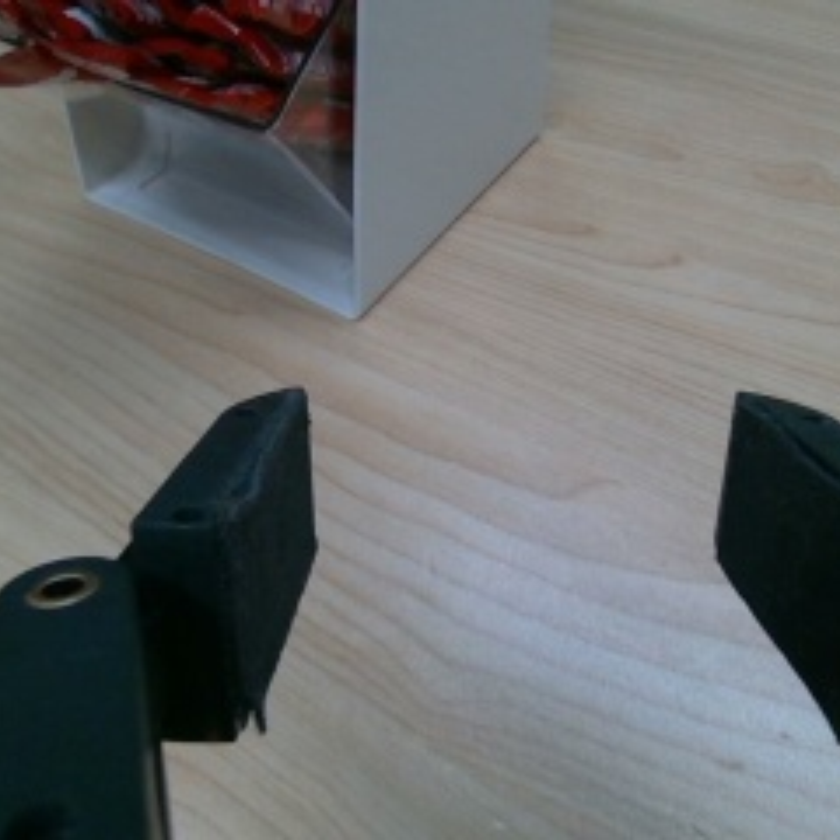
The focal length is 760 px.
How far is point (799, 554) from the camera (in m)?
0.087
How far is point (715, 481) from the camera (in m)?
0.209
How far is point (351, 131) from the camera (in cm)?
21.8
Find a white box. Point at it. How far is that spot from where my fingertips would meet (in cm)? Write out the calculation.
Where the fingertips would meet: pixel (513, 478), depth ≈ 11.2 cm
White box: pixel (288, 208), depth ≈ 28.8 cm
Ahead = object depth - fingertip depth = 28.8 - 11.2 = 17.6 cm
Right of the fingertips ≈ -7.1 cm
Down from the fingertips ≈ -8.9 cm
Straight-line distance = √(ahead² + right² + down²) = √(17.6² + (-7.1)² + (-8.9)²) = 21.0 cm
